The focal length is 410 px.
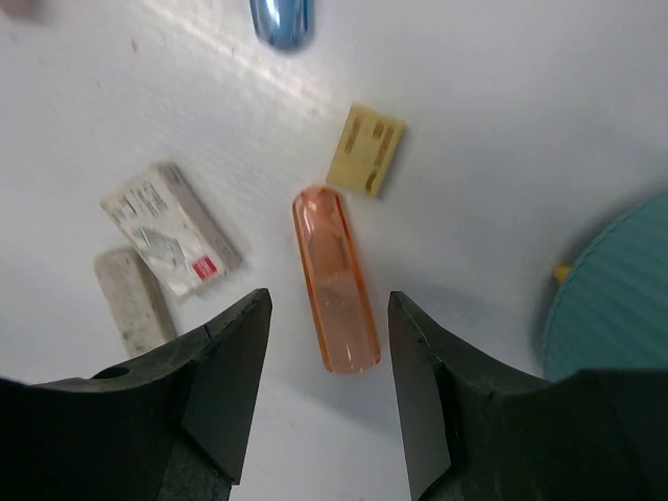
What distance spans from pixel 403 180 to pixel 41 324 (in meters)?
0.19

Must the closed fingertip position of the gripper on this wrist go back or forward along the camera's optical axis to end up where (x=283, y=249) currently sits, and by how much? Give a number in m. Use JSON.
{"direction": "forward", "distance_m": 0.034}

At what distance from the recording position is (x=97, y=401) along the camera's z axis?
49 mm

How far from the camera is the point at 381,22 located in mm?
156

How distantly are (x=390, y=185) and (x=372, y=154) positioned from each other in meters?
0.02

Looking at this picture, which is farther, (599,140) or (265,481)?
(265,481)

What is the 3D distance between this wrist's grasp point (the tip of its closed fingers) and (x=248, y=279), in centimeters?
5.4

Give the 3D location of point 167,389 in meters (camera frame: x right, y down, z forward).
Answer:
(-0.029, 0.023, 0.067)

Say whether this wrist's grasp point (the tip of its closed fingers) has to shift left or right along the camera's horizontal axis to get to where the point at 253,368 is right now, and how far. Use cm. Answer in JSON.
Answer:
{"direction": "left", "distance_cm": 2.2}

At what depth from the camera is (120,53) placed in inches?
6.43

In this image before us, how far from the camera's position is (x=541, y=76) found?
0.521ft

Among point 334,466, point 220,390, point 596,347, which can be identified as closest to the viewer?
point 220,390

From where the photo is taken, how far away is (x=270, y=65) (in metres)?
0.16

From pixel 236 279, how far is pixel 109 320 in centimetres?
6.9

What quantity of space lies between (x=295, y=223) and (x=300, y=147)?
0.03 metres

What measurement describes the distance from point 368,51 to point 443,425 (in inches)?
5.53

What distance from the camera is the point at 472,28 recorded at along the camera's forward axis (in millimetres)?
155

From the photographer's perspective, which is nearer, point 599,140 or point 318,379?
point 599,140

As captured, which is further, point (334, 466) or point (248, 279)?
point (334, 466)

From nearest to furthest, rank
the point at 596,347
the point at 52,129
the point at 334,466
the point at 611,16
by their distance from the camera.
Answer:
the point at 596,347, the point at 611,16, the point at 52,129, the point at 334,466

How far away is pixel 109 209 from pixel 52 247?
0.156 feet

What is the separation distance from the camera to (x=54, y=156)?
0.578 feet

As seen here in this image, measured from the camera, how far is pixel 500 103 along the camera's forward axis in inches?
6.39

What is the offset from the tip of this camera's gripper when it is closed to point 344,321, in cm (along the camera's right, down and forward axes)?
(0.7, 1.3, 2.9)

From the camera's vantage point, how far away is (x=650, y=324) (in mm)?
109

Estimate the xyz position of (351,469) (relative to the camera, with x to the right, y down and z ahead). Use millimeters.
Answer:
(4, 117, 215)

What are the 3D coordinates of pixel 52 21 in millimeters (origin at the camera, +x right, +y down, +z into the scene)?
(-115, -90, 161)
